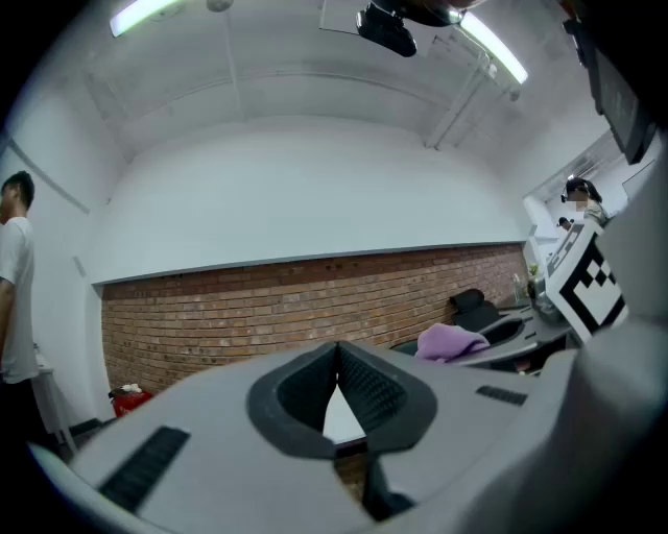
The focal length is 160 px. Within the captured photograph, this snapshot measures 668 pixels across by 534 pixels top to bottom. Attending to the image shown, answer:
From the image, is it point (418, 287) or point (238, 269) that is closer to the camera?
point (238, 269)

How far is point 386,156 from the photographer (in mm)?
1284

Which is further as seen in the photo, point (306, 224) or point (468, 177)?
point (468, 177)

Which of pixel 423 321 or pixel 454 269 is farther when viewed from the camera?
pixel 454 269

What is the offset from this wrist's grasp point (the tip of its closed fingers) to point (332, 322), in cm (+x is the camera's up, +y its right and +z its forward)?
(-30.7, -2.6, 83.5)

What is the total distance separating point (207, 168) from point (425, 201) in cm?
186.9

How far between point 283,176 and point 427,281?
135.7 centimetres

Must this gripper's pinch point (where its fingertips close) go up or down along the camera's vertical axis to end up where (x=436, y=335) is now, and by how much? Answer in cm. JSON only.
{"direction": "down", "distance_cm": 2.8}

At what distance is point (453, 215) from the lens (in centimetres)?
123.3

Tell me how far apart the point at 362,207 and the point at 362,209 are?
0.060ft

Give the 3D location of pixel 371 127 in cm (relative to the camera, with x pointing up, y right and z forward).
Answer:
(157.2, 40.7, 142.0)

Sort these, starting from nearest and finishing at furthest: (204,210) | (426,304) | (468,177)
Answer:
(204,210) → (426,304) → (468,177)

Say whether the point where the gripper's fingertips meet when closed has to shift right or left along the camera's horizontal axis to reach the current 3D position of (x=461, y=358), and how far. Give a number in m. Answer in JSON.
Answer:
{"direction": "right", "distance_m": 0.120}

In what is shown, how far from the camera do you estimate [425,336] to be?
0.167 metres

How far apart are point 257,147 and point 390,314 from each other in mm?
1707

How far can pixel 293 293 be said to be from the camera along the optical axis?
0.962 meters

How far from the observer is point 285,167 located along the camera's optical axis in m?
1.047

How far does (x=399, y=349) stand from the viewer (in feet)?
2.920

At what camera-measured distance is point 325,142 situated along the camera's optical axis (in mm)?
1200

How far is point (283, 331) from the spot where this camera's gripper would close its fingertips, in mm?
908

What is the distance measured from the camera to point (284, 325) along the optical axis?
89.4 centimetres

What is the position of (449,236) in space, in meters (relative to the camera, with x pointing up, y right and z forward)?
(0.248, 0.965, 1.144)

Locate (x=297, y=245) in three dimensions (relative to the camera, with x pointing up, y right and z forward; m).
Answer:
(0.117, -0.219, 0.902)

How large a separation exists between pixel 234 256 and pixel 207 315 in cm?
45.0

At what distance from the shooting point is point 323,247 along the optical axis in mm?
925

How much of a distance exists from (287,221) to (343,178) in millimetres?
556

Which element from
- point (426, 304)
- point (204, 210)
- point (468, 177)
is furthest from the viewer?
point (468, 177)
